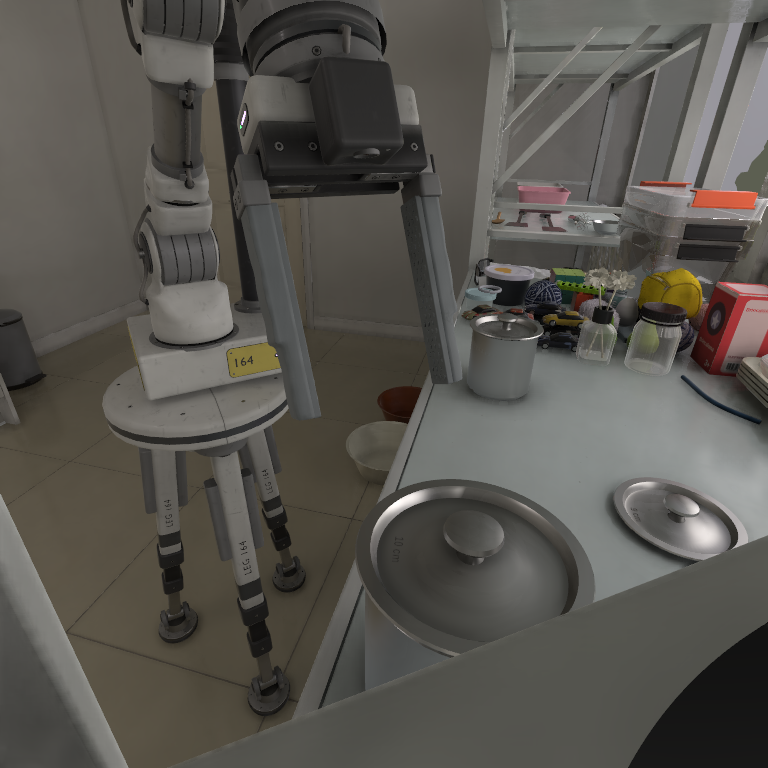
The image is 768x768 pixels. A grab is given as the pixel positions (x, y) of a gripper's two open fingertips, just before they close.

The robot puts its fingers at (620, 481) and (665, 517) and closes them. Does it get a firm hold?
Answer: No

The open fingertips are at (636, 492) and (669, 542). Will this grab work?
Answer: No

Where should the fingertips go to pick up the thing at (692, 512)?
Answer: [[645, 503], [709, 531]]

